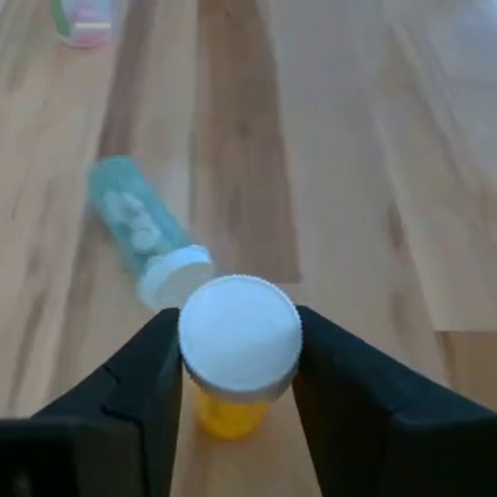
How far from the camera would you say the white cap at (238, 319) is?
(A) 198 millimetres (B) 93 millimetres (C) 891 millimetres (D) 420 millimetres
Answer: B
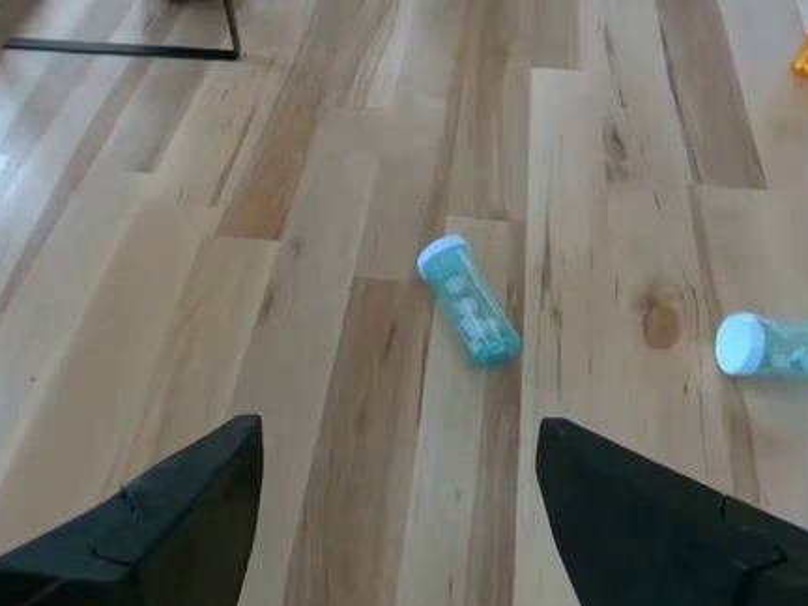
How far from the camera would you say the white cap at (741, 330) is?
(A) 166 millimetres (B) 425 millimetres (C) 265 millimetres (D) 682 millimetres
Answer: C
